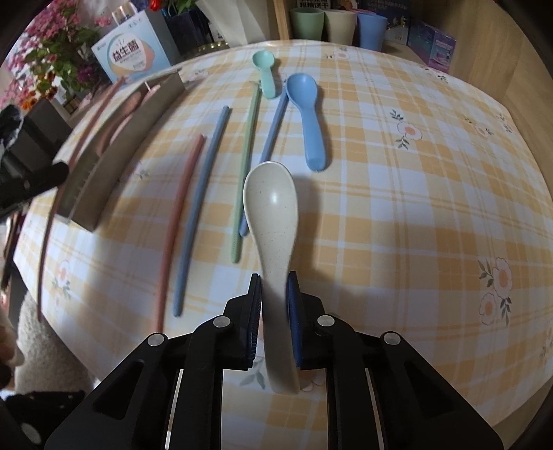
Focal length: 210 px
1. I'm trying to tell which is farther from the camera, the tablecloth located at x=397, y=207 or the spot at pixel x=209, y=355.
the tablecloth located at x=397, y=207
2. By how much does the camera's distance to the spot at pixel x=111, y=226 exceed its distance to the spot at pixel x=403, y=177? (Unit: mm) Roughly is fine.
Just about 26 mm.
3. Estimate the distance that separates the cream spoon located at x=271, y=207 and the tablecloth located at x=397, y=207. (Unit: mm) Roughly is fine.
Around 97 mm.
